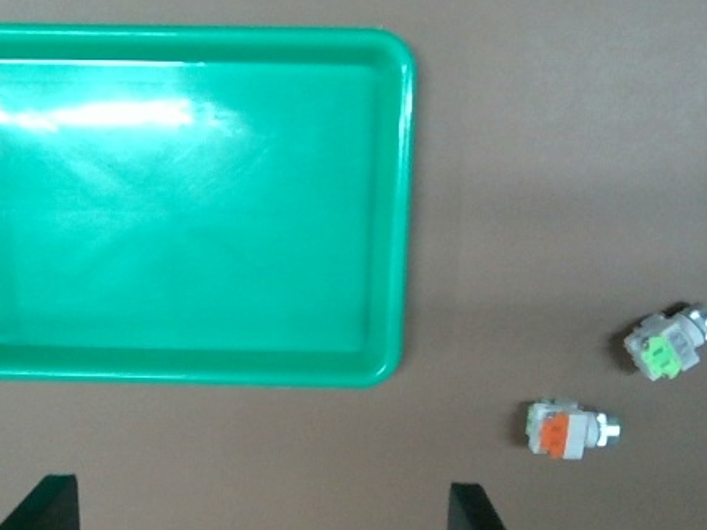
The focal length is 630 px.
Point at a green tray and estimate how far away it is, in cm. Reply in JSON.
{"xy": [174, 205], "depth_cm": 46.4}
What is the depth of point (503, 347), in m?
0.490
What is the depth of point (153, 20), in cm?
43.6
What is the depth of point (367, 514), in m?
0.519
